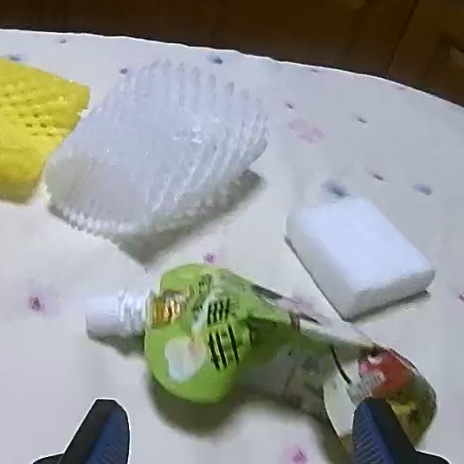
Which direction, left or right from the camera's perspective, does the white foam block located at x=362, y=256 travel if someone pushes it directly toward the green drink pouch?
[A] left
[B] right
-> [A]
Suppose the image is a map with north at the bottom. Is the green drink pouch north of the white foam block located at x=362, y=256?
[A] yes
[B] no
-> [A]
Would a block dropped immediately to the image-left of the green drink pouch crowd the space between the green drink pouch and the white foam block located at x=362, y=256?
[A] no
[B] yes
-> [A]
